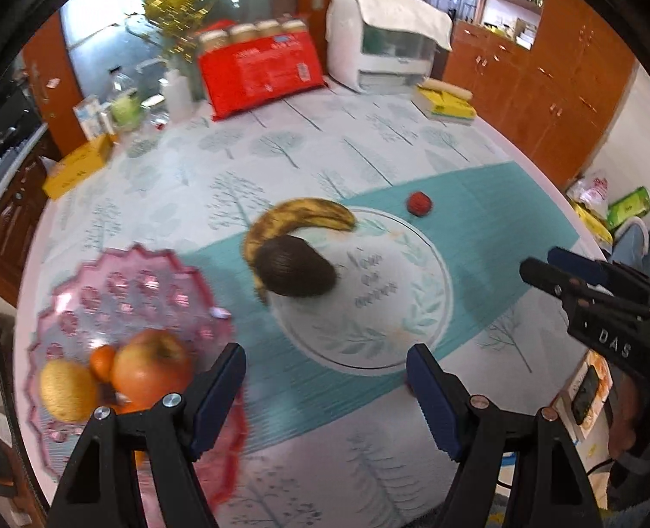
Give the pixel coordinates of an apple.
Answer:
(150, 368)

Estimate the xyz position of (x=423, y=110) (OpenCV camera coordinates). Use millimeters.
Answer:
(233, -367, 522)

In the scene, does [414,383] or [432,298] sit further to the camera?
[432,298]

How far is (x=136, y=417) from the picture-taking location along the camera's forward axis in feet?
0.200

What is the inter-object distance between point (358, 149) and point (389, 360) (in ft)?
1.104

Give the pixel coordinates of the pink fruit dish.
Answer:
[161, 284]

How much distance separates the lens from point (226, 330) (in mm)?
174

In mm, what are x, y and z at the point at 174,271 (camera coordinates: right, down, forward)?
(-129, 5, 201)

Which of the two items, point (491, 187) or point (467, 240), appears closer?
point (467, 240)

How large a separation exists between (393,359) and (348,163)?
0.293 metres

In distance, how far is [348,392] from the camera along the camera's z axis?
21.8 cm

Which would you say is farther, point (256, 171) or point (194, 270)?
point (256, 171)

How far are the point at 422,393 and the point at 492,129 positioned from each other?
755 millimetres

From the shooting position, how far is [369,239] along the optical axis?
311 millimetres

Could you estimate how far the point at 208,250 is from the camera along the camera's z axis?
0.958ft

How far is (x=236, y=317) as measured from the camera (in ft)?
0.822

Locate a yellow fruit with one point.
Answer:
(68, 390)

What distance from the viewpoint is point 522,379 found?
221mm

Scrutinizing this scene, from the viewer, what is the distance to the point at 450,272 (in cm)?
29.3

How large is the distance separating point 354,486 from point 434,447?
0.272 feet
